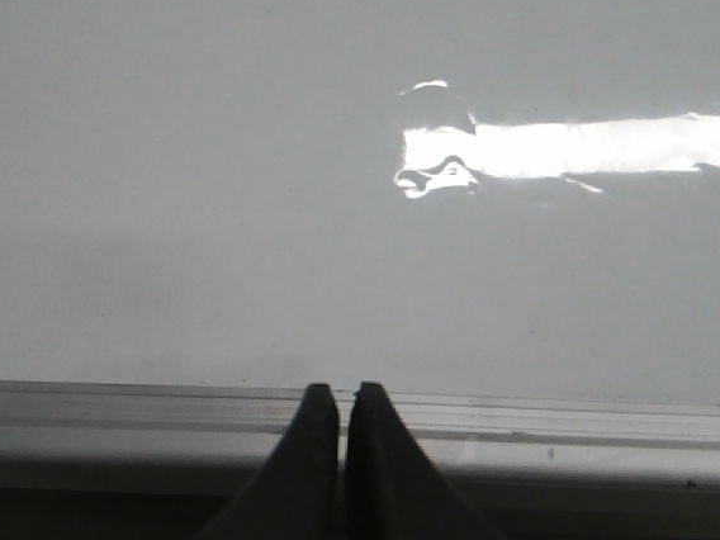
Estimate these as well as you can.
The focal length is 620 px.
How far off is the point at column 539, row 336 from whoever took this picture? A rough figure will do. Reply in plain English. Seen from the camera, the point at column 539, row 336 lies at a depth of 7 inches.
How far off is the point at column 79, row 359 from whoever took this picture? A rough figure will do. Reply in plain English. Seen from the camera, the point at column 79, row 359 lies at a depth of 7 inches.
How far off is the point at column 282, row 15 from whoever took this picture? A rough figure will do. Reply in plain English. Seen from the camera, the point at column 282, row 15 lies at a depth of 8 inches.
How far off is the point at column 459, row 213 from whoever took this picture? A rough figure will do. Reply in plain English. Seen from the camera, the point at column 459, row 213 lies at a depth of 7 inches.
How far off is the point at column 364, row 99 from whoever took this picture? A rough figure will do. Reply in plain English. Seen from the camera, the point at column 364, row 99 lies at a depth of 8 inches.
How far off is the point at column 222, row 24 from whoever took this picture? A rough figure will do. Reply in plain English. Seen from the camera, the point at column 222, row 24 lies at a depth of 8 inches.
